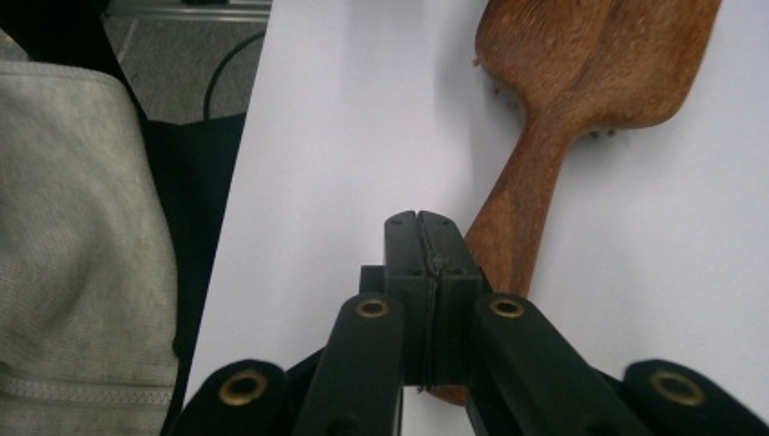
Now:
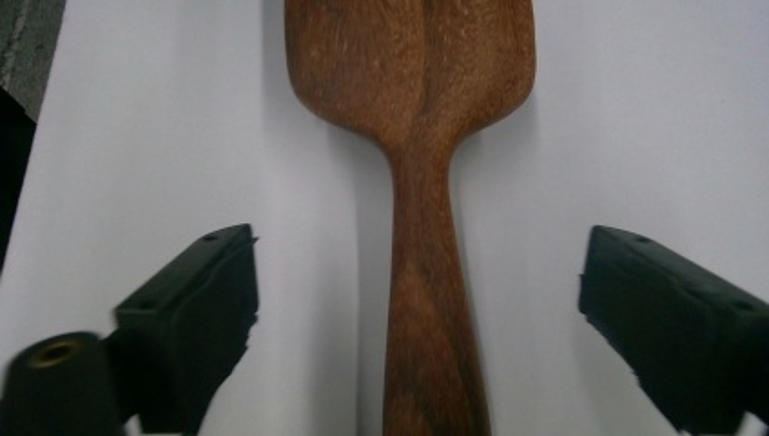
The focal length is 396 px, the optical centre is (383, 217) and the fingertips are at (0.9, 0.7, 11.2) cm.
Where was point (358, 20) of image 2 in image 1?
[550, 8]
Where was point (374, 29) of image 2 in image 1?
[560, 17]
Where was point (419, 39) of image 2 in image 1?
[594, 36]
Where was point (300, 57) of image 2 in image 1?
[492, 19]
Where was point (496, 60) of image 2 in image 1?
[651, 76]
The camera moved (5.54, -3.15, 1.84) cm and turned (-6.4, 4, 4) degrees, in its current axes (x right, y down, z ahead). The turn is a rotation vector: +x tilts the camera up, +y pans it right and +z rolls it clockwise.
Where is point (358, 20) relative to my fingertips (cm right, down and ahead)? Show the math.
Match in image 1: (550, 8)
Lens distortion: small
Without the rotation = (550, 8) rotated by (6.4, -4, -4) degrees = (512, -57)
Disparity in x = 512 - 358 = 154 px
Pixels from centre = 512 - 383 = 129 px
Depth = (focal length * move right - pixels from centre * move ahead) / disparity = (396 * 5.54 - 129 * 1.84) / 154 = (2193.84 - 237.36) / 154 = 1956.48 / 154 = 12.7 cm
Right of the camera = (x - centre x) * depth / focal length = (358 - 383) * 12.7 / 396 = -0.8 cm
Down from the camera = (y - centre y) * depth / focal length = (20 - 217) * 12.7 / 396 = -6.3 cm
Offset = (right, down, depth) - fingertips = (-0.8, -6.3, 12.7) - (0.9, 0.7, 11.2) = (-1.7, -7.0, 1.5) cm
Would closing now pinch that exact spot? no
